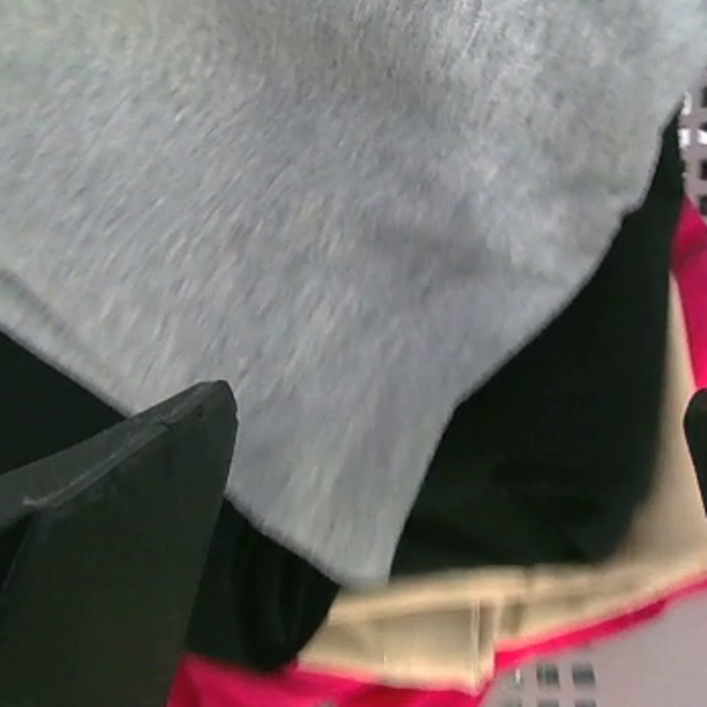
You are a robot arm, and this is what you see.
In the camera view, which horizontal direction from the gripper is the grey cloth at (273,100) in?

left

Would the gripper fingertips undershoot the grey cloth at (273,100) given a forward move of 10 cm? Yes or no?

no

